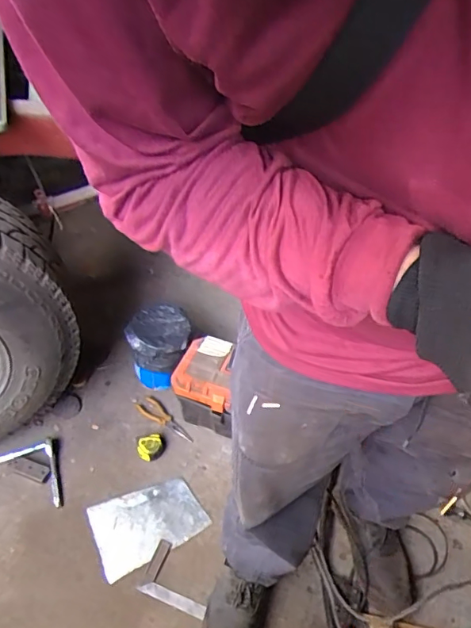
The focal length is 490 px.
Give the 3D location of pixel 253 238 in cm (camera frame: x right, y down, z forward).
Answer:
(1.2, -5.0, 32.3)

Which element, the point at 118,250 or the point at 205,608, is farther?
the point at 118,250

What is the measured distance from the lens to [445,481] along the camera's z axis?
77.5 centimetres

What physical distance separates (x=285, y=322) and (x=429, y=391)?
0.582 ft

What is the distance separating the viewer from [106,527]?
1.187 metres

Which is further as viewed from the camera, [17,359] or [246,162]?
[17,359]

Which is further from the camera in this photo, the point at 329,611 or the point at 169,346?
the point at 169,346

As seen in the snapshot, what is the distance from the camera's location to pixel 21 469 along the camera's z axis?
130.0 cm

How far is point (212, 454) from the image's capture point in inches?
53.17

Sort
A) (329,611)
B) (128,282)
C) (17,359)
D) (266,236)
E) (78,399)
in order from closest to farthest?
(266,236), (329,611), (17,359), (78,399), (128,282)

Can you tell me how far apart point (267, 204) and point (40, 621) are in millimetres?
1100

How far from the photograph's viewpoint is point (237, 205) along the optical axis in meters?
0.324

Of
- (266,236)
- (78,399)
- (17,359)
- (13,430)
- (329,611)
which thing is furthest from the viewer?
(78,399)

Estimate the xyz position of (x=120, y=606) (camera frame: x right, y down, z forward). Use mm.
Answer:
(-247, 629, 1048)

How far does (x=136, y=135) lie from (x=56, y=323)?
0.946 m

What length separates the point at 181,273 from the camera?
6.879 feet

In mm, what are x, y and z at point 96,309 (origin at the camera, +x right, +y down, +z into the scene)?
(-496, -16, 1735)

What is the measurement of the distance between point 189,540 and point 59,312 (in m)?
0.633

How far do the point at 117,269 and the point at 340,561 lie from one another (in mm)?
1318

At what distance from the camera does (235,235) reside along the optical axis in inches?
12.90

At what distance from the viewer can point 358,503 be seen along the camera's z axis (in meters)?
1.032

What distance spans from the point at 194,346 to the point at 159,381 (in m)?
0.188

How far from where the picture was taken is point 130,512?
1219 millimetres
